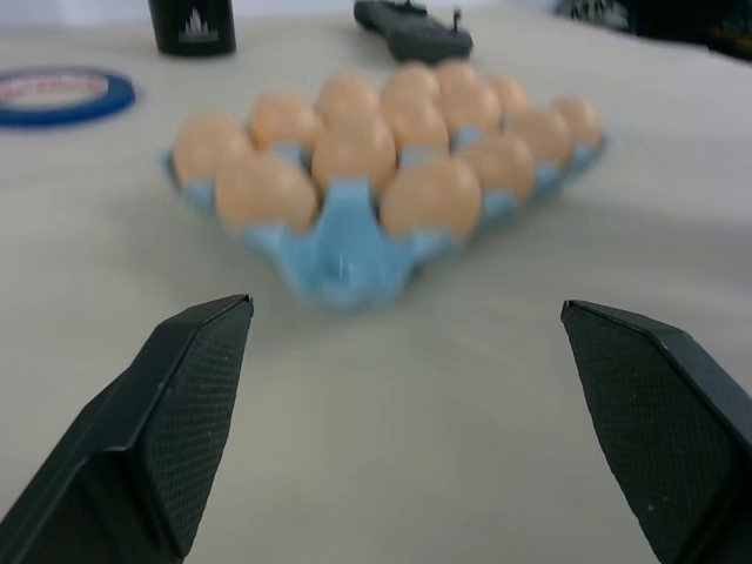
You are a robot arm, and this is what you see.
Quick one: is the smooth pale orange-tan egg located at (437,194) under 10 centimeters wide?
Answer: Yep.
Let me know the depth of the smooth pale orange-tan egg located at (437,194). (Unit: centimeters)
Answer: 19.5 centimeters.
